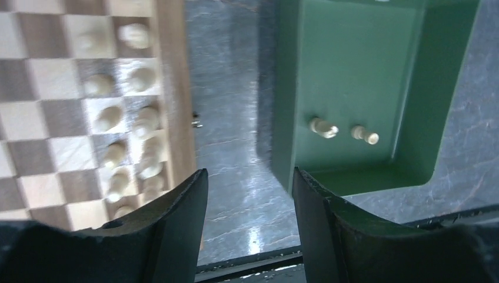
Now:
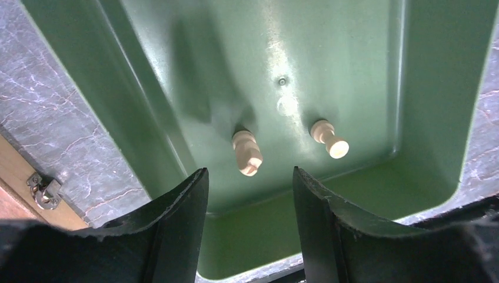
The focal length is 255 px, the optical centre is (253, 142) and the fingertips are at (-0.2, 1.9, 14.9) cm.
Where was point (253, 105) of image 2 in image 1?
[327, 106]
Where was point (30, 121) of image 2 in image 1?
[208, 72]
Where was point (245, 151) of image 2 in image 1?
[326, 123]
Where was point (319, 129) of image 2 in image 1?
[357, 129]
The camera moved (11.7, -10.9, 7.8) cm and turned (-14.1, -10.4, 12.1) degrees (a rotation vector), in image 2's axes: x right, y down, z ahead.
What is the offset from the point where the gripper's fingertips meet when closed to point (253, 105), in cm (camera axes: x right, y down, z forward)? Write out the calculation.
Same point in image 1: (327, 106)
Lens distortion: small
With the camera's turn undone = (327, 106) rotated by (14.1, 10.4, -12.1) degrees = (371, 10)
Shift in x = 371 − 253 = 118 px
Pixels from centre = 371 − 253 = 118 px
Depth = (focal length × move right − pixels from centre × move ahead) / shift = (255 × 11.7 − 118 × 7.8) / 118 = (2983.5 − 920.4) / 118 = 2063.1 / 118 = 17.5 cm
Right of the camera = (x − centre x) × depth / focal length = (253 − 253) × 17.5 / 255 = 0.0 cm
Down from the camera = (y − centre y) × depth / focal length = (105 − 142) × 17.5 / 255 = -2.5 cm
Offset = (right, down, depth) − fingertips = (0.0, -2.5, 17.5) − (-0.2, 1.9, 14.9) = (0.2, -4.4, 2.6) cm
Would the fingertips close on that exact spot? no
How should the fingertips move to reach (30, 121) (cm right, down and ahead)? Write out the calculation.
Same point in image 1: (208, 72)
Lens distortion: small
With the camera's turn undone = (208, 72) rotated by (14.1, 10.4, -12.1) degrees = (231, 8)
Shift in x = 231 − 30 = 201 px
Pixels from centre = 231 − 253 = -22 px
Depth = (focal length × move right − pixels from centre × move ahead) / shift = (255 × 11.7 − (-22) × 7.8) / 201 = (2983.5 − (-171.6)) / 201 = 3155.1 / 201 = 15.7 cm
Right of the camera ≈ -13.9 cm
Down from the camera ≈ -1.3 cm
Offset = (right, down, depth) − fingertips = (-13.9, -1.3, 15.7) − (-0.2, 1.9, 14.9) = (-13.7, -3.2, 0.8) cm
Would the fingertips close on that exact spot? no
